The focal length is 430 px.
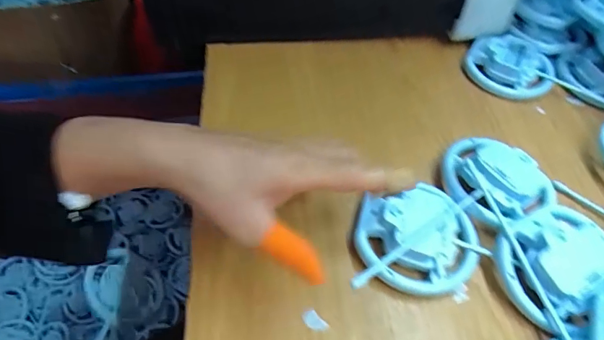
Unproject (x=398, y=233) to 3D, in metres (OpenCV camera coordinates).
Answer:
(0.076, 0.050, 0.337)

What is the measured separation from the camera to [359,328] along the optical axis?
32.0 cm

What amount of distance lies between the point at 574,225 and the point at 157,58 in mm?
1008

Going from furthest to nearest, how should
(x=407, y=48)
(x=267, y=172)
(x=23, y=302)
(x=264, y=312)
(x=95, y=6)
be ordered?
(x=95, y=6), (x=23, y=302), (x=407, y=48), (x=264, y=312), (x=267, y=172)

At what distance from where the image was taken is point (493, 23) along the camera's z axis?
0.551 meters

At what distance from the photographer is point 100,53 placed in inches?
42.97

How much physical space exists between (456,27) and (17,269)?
1111mm

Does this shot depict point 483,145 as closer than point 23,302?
Yes

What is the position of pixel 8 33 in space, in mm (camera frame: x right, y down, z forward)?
(-703, -326, 1020)

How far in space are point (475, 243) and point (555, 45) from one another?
36.1 centimetres

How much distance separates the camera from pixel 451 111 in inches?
24.86

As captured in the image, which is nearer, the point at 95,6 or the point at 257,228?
the point at 257,228

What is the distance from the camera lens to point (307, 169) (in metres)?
0.267

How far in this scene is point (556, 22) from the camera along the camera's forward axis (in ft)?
1.830

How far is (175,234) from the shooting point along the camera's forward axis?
43.23 inches

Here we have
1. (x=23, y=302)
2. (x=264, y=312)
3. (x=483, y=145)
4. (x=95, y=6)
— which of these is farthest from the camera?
(x=95, y=6)

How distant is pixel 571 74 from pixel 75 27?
1085 millimetres

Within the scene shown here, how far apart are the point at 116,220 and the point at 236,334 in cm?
95.1

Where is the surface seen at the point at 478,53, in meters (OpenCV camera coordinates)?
(0.223, -0.147, 0.538)

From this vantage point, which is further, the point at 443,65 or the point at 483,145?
the point at 443,65

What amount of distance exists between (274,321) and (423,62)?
41.5 cm

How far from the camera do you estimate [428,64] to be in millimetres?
583

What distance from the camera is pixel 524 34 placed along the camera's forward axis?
0.566 m
